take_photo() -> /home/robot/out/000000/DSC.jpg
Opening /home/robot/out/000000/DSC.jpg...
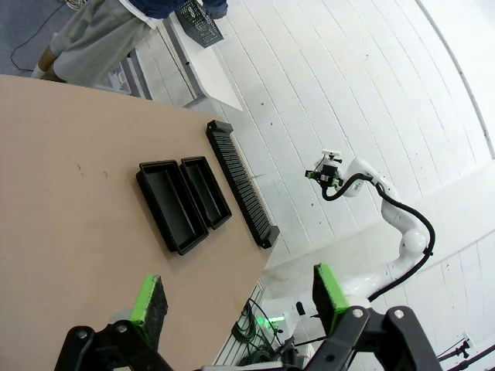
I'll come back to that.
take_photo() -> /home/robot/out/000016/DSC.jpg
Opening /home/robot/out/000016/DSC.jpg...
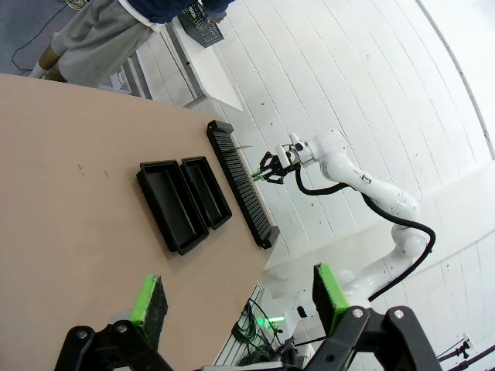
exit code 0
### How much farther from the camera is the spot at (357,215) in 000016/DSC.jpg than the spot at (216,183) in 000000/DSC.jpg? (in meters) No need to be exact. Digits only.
1.2

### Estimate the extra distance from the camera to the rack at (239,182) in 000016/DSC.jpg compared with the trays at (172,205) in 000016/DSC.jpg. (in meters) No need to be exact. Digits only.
0.4

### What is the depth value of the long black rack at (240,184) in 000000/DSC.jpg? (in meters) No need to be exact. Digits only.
1.0

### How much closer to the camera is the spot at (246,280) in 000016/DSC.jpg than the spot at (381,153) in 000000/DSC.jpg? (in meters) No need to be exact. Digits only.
1.1

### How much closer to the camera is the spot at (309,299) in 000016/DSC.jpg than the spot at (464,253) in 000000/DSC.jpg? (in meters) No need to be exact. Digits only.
0.7

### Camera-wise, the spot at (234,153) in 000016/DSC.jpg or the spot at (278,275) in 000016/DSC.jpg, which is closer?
spot at (234,153) in 000016/DSC.jpg

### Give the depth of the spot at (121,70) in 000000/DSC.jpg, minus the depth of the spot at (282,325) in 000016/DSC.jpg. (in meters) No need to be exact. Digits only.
1.0

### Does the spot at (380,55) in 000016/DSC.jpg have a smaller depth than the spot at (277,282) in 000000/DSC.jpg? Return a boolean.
True

